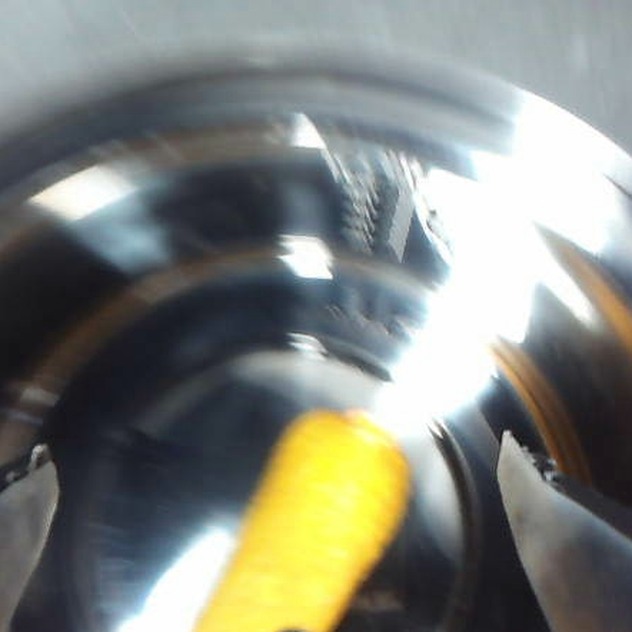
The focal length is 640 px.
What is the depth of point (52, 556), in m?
0.216
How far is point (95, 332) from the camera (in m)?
0.216
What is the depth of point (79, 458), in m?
0.223
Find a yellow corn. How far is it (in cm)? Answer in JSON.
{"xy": [308, 559], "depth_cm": 17.2}
